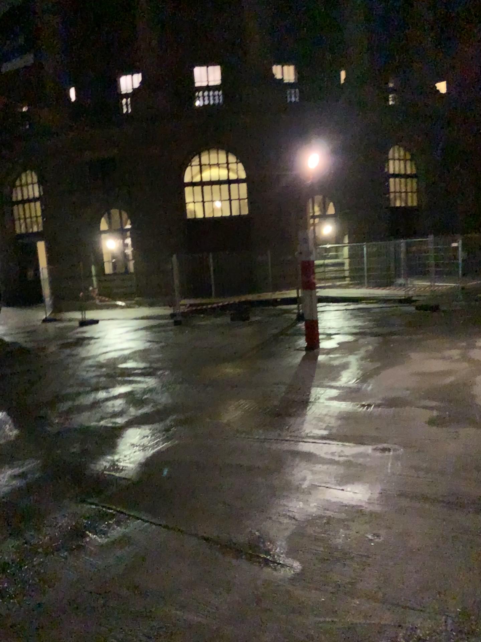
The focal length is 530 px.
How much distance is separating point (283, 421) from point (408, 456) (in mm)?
1323

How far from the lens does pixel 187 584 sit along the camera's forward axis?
2.42 metres

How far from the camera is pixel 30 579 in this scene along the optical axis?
252 centimetres

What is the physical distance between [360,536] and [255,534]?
54cm

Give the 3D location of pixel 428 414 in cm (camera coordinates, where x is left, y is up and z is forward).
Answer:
(-168, -88, 474)

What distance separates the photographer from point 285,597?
7.52 feet

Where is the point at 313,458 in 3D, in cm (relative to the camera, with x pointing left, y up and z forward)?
(-54, -105, 389)

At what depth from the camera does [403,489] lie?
330 cm

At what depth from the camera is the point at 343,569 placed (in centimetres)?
246

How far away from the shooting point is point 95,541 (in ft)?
9.31

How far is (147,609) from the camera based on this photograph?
226cm

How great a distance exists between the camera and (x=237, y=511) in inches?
122

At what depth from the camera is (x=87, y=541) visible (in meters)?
2.85

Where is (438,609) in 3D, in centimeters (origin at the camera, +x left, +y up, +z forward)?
(-80, -119, 215)
